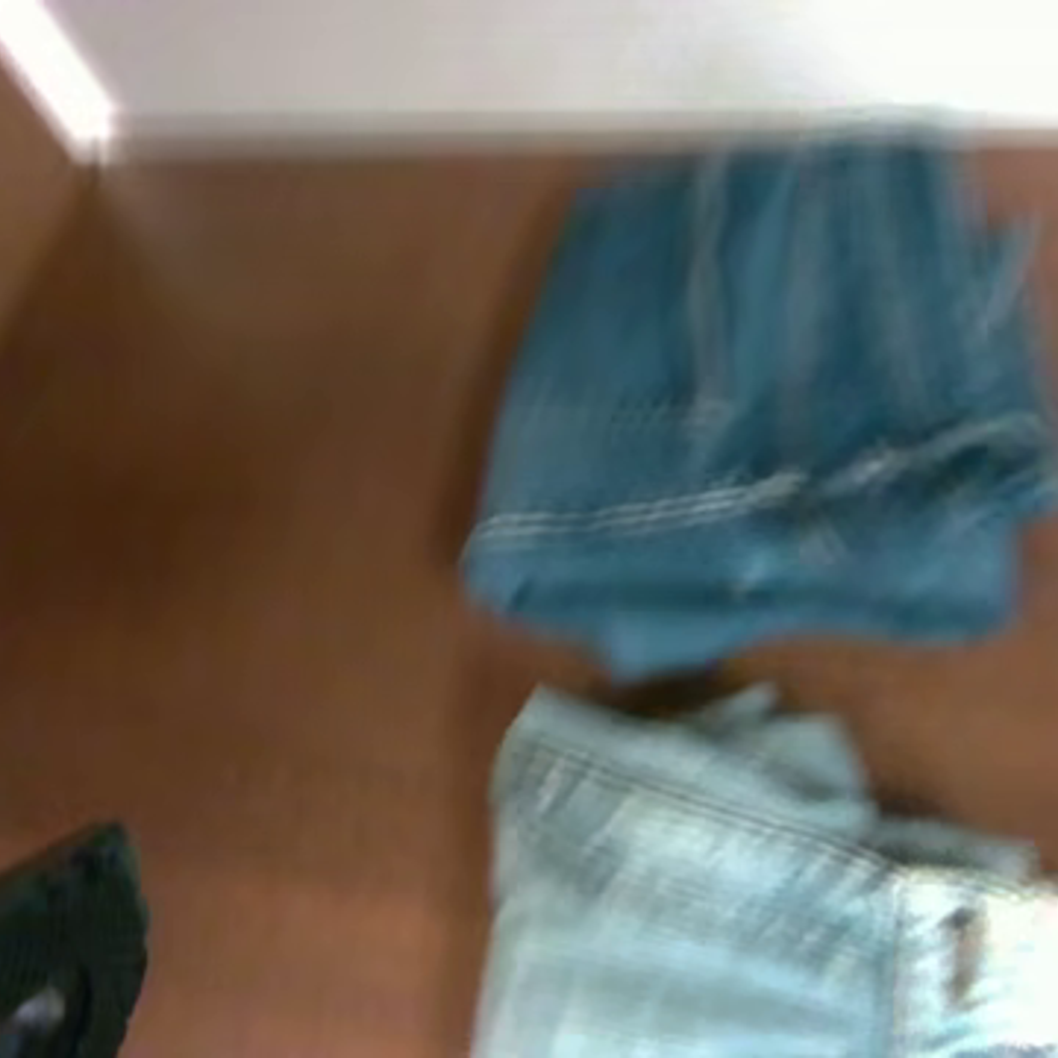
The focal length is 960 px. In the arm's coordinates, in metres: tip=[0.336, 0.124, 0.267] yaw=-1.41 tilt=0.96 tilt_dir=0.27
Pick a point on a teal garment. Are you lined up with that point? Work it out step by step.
Teal garment: pixel (777, 459)
Where the gripper would land if lowered straight down: (718, 988)
Error right in the image ≈ 0.030 m
Error up in the image ≈ 0.186 m
Image right, in the arm's axes = (cos(yaw), sin(yaw)) = (cos(-1.41), sin(-1.41)) = (0.160, -0.987)
Image up, in the arm's axes = (-sin(yaw), cos(yaw)) = (0.987, 0.160)
Move = error right × image right + error up × image up = 0.030 × (0.160, -0.987) + 0.186 × (0.987, 0.160) = (0.188, 0.000) m
Goal = tip + move = (0.336, 0.124) + (0.188, 0.000) = (0.524, 0.124) m
Distance to move = √(0.188² + 0.000²) = 0.188 m
Lined up (within 0.02 m)? 0.188 ≥ 0.02, so no
